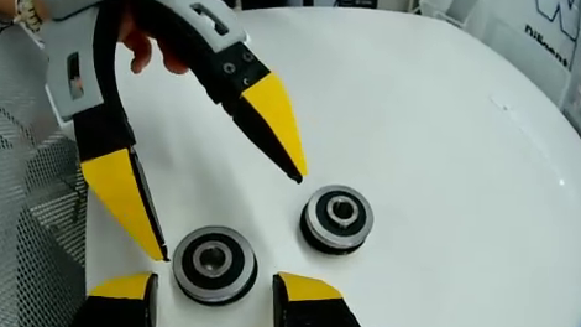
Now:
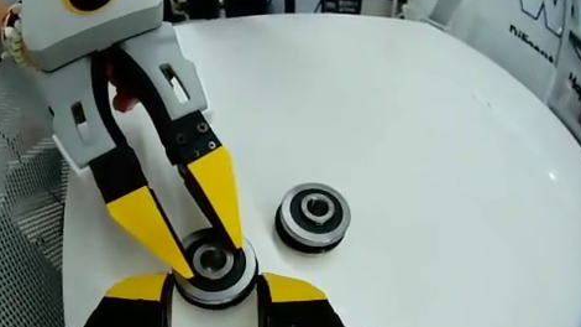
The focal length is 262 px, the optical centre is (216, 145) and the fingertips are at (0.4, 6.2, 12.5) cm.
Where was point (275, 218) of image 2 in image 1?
[300, 219]
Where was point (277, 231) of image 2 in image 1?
[302, 231]
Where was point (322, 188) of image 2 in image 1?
[346, 191]
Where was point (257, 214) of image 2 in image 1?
[283, 215]
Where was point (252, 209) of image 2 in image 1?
[278, 209]
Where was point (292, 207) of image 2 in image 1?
[318, 209]
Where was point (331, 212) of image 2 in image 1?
[356, 215]
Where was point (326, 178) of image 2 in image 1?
[350, 179]
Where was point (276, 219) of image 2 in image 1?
[301, 220]
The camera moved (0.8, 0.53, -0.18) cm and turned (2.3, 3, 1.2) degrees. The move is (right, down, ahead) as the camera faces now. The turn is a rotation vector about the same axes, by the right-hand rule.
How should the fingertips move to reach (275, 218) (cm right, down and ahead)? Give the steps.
In image 1: (300, 219)
Lens distortion: too large to triangulate
Depth by eye ≈ 14.9 cm
Right of the camera ≈ 3.5 cm
Down from the camera ≈ 4.3 cm
From the fingertips = (right, down, depth) - fingertips = (3.5, 4.3, 14.9) - (0.4, 6.2, 12.5) = (3.1, -1.9, 2.4) cm
Between the fingers? no
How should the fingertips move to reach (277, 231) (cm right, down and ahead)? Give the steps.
In image 1: (302, 231)
Lens distortion: too large to triangulate
Depth by eye ≈ 14.3 cm
Right of the camera ≈ 3.5 cm
Down from the camera ≈ 4.9 cm
From the fingertips = (right, down, depth) - fingertips = (3.5, 4.9, 14.3) - (0.4, 6.2, 12.5) = (3.1, -1.3, 1.8) cm
Between the fingers? no
